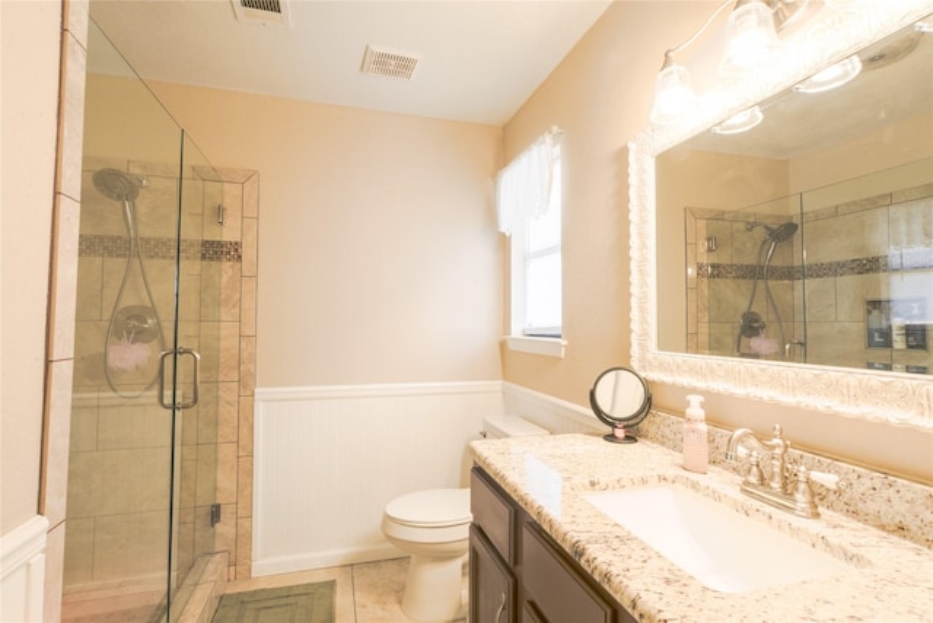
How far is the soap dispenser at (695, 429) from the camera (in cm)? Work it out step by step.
Opposite edges: (695, 394), (695, 472)
Actual size: about 19.5 cm
Size in the image = 472 - 394 = 78 px
Focal length: about 440 px
Distance from the camera = focal length * actual size / size in the image = 440 * 19.5 / 78 = 110.0 cm
